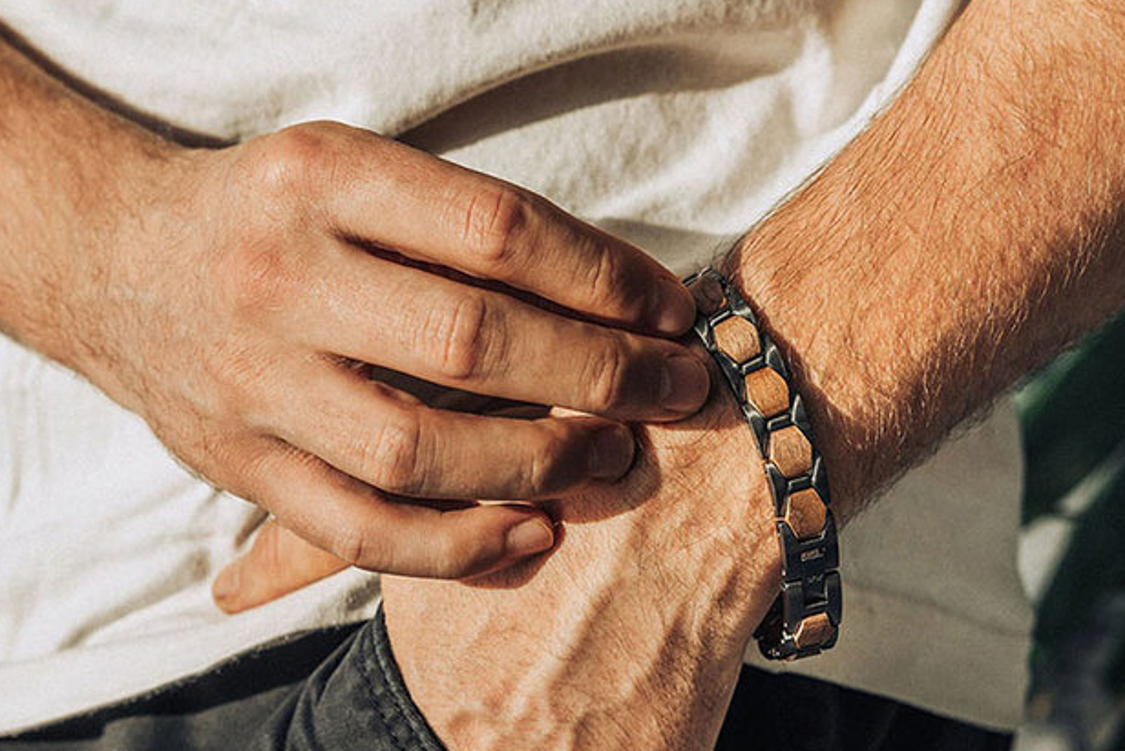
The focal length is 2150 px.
In this picture, how far from the camera is the wood and steel bracelet, in millimetres? A rough figure will do. Reply in plain English.

The estimated depth of the wood and steel bracelet from the camera is 436 mm.

Camera distance of the spot at (342,353), in millimetres? A rough figure will do. Reply in plain English.

The depth at the spot at (342,353) is 442 mm.

How far is it from the spot at (1063,271) over to the wood and steel bracelet at pixel (782,470), in millimetres? A rough figure will do. Reply in plain English.

The vector from the spot at (1063,271) to the wood and steel bracelet at pixel (782,470) has a length of 72 mm.

What is the depth value of the spot at (1063,271), in millimetres? A rough figure will do. Reply in plain English.

The depth at the spot at (1063,271) is 444 mm.

I'm wondering how far the spot at (342,353) is from the spot at (378,212). Answer in millimetres. A rough figure will do. Reply in plain English.

Straight-line distance, the spot at (378,212) to the spot at (342,353): 30 mm.

